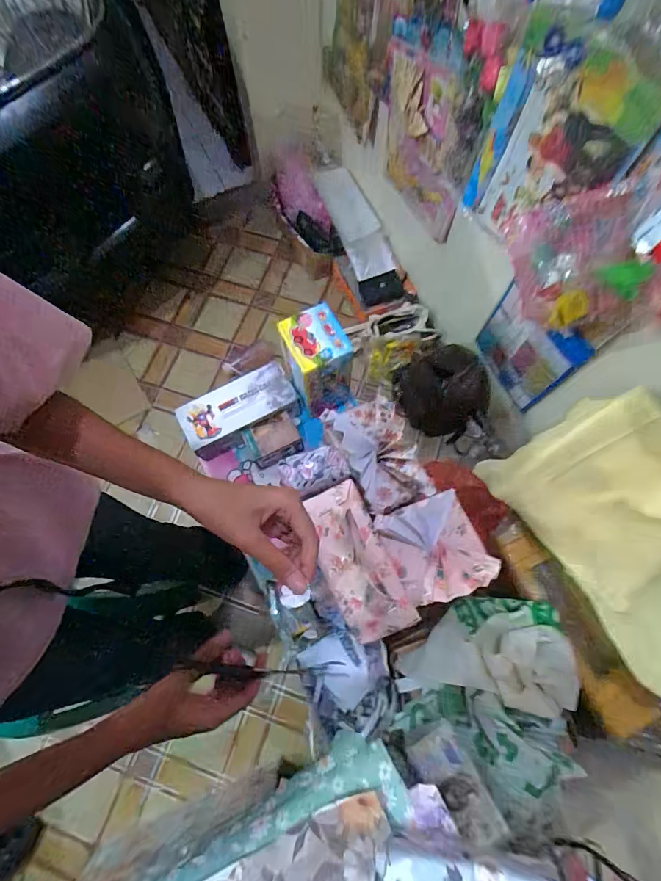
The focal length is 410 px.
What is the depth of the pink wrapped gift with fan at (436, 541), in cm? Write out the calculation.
Endpoints: (417, 501), (466, 596)
Actual span ≈ 15.4 cm
Apparent span = √((466 - 417)² + (596 - 501)²) = 107 px
Distance = focal length · actual span / apparent span = 410 · 15.4 / 107 = 59.0 cm
